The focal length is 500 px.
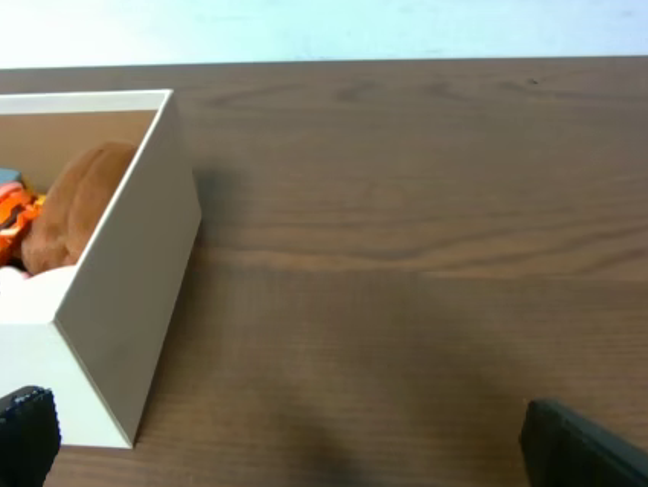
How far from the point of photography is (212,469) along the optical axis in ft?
0.769

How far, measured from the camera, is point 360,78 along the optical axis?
550 millimetres

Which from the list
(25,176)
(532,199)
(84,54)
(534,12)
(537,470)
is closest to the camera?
(537,470)

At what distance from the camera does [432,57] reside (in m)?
0.583

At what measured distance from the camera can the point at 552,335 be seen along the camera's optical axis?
292 mm

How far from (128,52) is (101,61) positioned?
0.132ft

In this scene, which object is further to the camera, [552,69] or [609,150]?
[552,69]

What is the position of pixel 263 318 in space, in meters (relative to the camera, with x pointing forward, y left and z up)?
(0.304, 0.038, -0.046)

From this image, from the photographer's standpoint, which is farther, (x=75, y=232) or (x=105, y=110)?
(x=105, y=110)

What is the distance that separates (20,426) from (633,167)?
0.458m

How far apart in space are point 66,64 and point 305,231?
44.8 cm

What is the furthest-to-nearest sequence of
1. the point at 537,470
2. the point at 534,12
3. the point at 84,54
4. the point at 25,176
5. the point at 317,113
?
the point at 84,54 → the point at 534,12 → the point at 317,113 → the point at 25,176 → the point at 537,470

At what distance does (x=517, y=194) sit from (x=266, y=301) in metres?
0.213

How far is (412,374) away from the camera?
27.4 centimetres

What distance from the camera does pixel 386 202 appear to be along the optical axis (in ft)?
1.268

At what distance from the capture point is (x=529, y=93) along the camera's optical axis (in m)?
0.512

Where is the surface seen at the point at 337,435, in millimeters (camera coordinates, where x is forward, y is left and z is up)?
(247, -6, -96)

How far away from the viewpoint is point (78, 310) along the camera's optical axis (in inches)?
7.44

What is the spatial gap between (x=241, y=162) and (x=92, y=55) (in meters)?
0.310

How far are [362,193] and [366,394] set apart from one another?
17.8cm

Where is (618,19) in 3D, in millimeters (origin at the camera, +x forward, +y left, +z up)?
(550, -311, 237)

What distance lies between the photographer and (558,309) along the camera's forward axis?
0.307 meters

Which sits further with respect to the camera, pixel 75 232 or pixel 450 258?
pixel 450 258
